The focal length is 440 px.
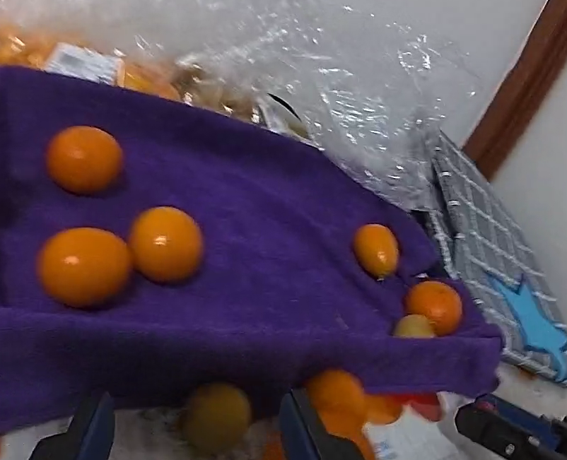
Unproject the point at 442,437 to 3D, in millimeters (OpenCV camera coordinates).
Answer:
(100, 117, 226)

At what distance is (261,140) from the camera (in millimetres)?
340

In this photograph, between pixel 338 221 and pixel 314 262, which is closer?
pixel 314 262

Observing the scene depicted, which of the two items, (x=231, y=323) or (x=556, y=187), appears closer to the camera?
(x=231, y=323)

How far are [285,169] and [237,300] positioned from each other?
16.8cm

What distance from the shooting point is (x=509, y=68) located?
666 millimetres

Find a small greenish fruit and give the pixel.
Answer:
(217, 418)

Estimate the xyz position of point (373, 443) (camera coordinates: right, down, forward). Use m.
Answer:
(0.049, 0.103, 0.195)

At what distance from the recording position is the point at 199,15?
37.8cm

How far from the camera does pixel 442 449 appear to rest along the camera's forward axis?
21.7 cm

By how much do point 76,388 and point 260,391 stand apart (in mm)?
71

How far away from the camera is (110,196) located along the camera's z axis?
0.23m

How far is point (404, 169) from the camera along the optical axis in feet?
1.36

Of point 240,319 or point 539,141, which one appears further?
point 539,141

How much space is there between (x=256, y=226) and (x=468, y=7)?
538mm

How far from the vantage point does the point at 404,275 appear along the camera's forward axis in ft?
1.07

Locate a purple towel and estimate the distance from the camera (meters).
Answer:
[7,335], 0.101 meters

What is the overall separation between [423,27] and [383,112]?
25.3cm

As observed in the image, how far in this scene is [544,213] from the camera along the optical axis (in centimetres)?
63.5
